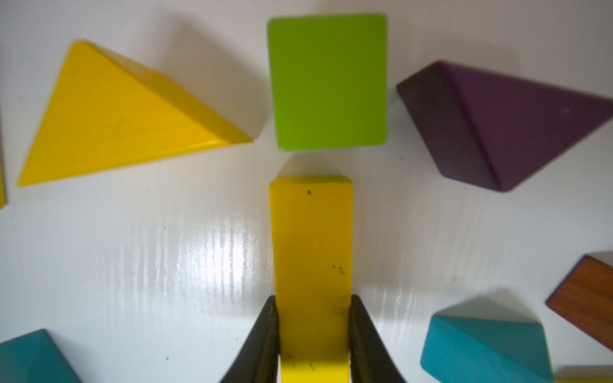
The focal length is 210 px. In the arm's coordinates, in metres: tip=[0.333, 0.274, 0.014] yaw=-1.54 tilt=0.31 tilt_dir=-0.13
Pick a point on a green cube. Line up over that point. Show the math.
Green cube: pixel (326, 52)
Spot straight below the gripper: (312, 310)
Offset right in the picture ≈ 0.002 m
Offset up in the picture ≈ 0.089 m
Picture right, in the arm's axes = (cos(yaw), sin(yaw)) = (cos(-1.54), sin(-1.54)) = (0.031, -1.000)
Picture up, in the arm's axes = (-sin(yaw), cos(yaw)) = (1.000, 0.031)
Move = offset right × picture right + offset up × picture up = 0.002 × (0.031, -1.000) + 0.089 × (1.000, 0.031) = (0.089, 0.001) m
Target = tip + move = (0.333, 0.274) + (0.089, 0.001) = (0.422, 0.275) m
Length of the move = √(0.089² + 0.001²) = 0.089 m
Lined up to begin with (within 0.02 m)? 0.089 ≥ 0.02, so no
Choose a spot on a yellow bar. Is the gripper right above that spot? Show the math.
Yellow bar: pixel (311, 202)
Spot straight below the gripper: (312, 310)
Offset right in the picture ≈ -0.002 m
Offset up in the picture ≈ 0.048 m
Picture right, in the arm's axes = (cos(yaw), sin(yaw)) = (cos(-1.54), sin(-1.54)) = (0.031, -1.000)
Picture up, in the arm's axes = (-sin(yaw), cos(yaw)) = (1.000, 0.031)
Move = offset right × picture right + offset up × picture up = -0.002 × (0.031, -1.000) + 0.048 × (1.000, 0.031) = (0.048, 0.003) m
Target = tip + move = (0.333, 0.274) + (0.048, 0.003) = (0.381, 0.277) m
Length of the move = √(0.048² + 0.003²) = 0.048 m
Lined up (within 0.02 m)? 0.048 ≥ 0.02, so no
